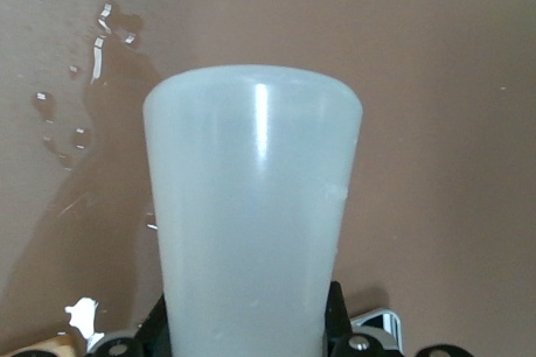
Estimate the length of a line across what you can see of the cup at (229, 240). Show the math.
True size ≈ 5.1 cm
Endpoints: (159, 240), (336, 240)
Size in pixels = 336 - 159 = 177 px
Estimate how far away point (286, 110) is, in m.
0.117
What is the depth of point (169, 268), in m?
0.128
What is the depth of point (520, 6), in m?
0.463
